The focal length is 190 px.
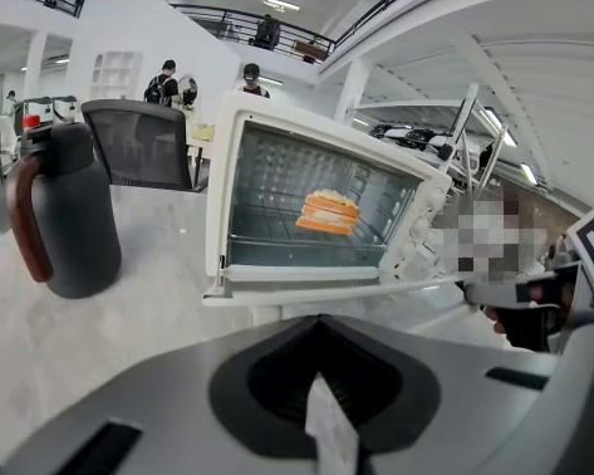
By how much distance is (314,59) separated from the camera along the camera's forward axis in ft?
12.340

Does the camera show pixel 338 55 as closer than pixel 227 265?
No

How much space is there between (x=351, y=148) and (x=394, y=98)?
506.3 cm

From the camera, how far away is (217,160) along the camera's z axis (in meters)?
0.190

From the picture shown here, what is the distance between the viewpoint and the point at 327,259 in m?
0.396

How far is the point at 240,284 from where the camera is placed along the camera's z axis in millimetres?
298

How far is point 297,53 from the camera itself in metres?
3.629

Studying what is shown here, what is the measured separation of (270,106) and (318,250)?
0.281m

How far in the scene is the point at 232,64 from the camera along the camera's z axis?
8.412 feet

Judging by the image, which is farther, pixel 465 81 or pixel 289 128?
pixel 465 81

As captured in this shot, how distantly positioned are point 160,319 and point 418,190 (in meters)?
0.464

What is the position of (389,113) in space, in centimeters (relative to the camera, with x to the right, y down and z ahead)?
(112.8, -152.9, 187.4)

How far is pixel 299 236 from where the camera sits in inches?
14.32

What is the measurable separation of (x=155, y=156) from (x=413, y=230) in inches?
34.14

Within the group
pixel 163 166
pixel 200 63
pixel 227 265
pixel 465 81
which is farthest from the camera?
pixel 200 63

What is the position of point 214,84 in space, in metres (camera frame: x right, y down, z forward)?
(-1.543, -2.665, 2.640)

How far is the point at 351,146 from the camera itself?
22.4 cm

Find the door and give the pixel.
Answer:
(339,292)
